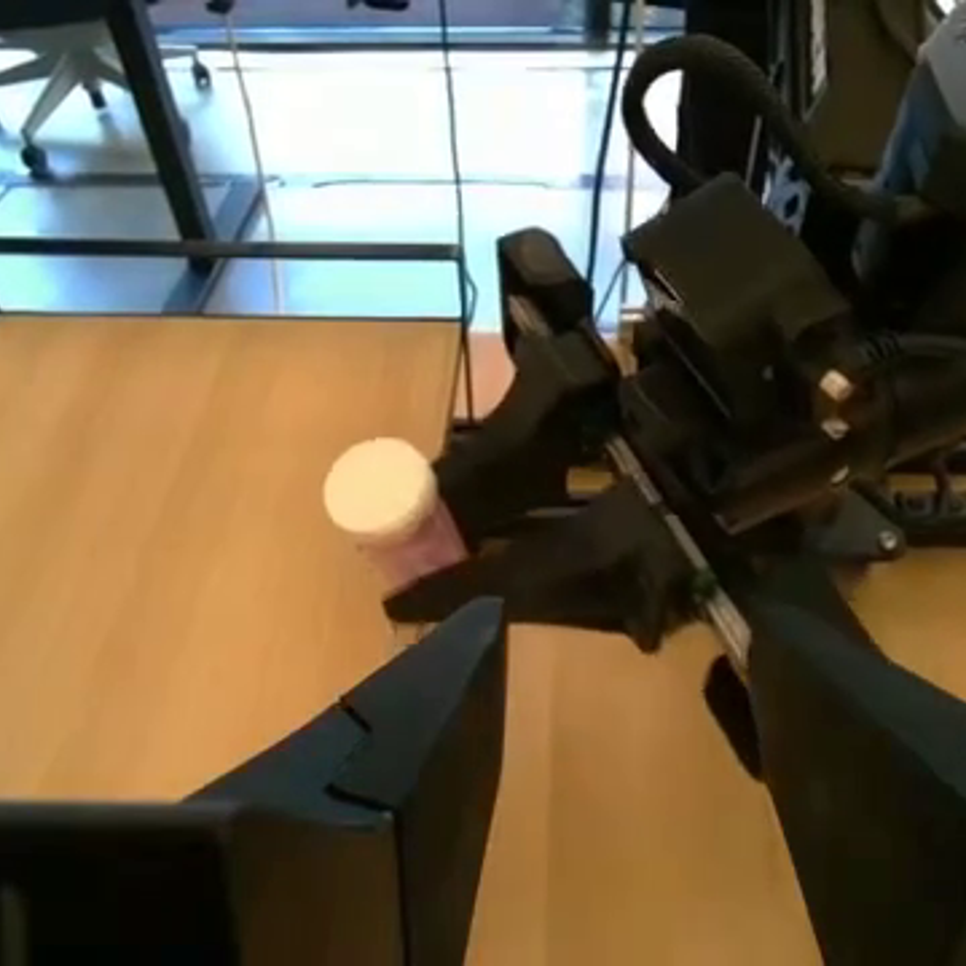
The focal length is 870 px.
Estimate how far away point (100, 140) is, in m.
2.519
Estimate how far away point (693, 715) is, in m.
0.405
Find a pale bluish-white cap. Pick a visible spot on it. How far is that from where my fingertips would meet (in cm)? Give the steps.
Where the fingertips would meet: at (635, 642), depth ≈ 11.0 cm
Pale bluish-white cap: at (377, 492), depth ≈ 21.6 cm
Forward = object depth − fingertip depth = 21.6 − 11.0 = 10.6 cm
Right of the fingertips ≈ -5.4 cm
Down from the fingertips ≈ -1.9 cm
Distance = √(forward² + right² + down²) = √(10.6² + (-5.4)² + (-1.9)²) = 12.0 cm
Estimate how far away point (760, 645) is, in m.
0.098
